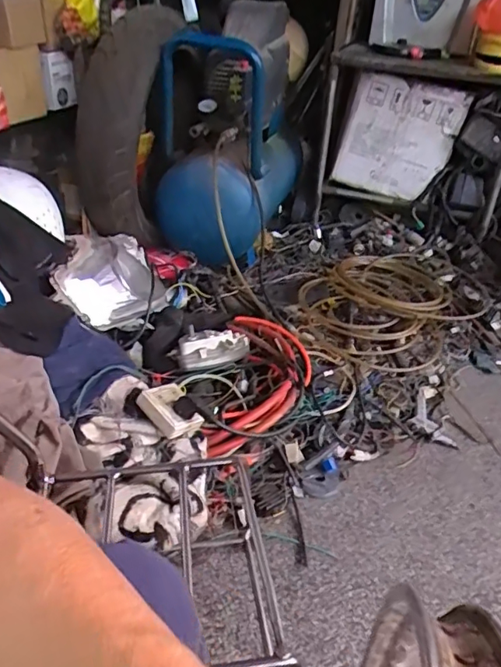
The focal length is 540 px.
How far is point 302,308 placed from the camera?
1.267 m

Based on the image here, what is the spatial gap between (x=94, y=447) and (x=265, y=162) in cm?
92.5

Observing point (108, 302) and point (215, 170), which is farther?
point (215, 170)

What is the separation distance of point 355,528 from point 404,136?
1.238 m

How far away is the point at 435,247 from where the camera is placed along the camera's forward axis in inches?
63.28

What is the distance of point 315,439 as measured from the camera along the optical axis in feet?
3.109

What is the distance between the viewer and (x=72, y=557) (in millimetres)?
218

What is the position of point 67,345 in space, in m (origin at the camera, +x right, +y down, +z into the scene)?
(-0.281, 0.019, 0.822)

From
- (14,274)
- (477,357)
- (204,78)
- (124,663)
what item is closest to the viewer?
(124,663)

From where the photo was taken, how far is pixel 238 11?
1.507 m

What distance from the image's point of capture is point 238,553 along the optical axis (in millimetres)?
779

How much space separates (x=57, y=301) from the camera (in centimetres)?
88.6

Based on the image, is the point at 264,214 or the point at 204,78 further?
the point at 204,78

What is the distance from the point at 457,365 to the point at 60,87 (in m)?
1.277

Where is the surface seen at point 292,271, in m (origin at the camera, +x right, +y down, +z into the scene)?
(0.111, -0.165, 1.426)

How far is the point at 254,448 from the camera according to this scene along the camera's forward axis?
0.879 meters

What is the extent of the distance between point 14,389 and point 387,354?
736 millimetres

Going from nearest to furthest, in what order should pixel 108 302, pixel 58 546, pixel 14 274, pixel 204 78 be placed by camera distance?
pixel 58 546, pixel 14 274, pixel 108 302, pixel 204 78

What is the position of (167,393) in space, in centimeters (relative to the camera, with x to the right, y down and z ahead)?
(-13.5, 9.8, 87.5)

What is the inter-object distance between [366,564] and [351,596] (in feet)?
0.183

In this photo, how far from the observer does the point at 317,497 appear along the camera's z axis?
87.6 cm

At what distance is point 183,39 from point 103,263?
0.705 meters

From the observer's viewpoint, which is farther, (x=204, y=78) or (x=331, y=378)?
(x=204, y=78)
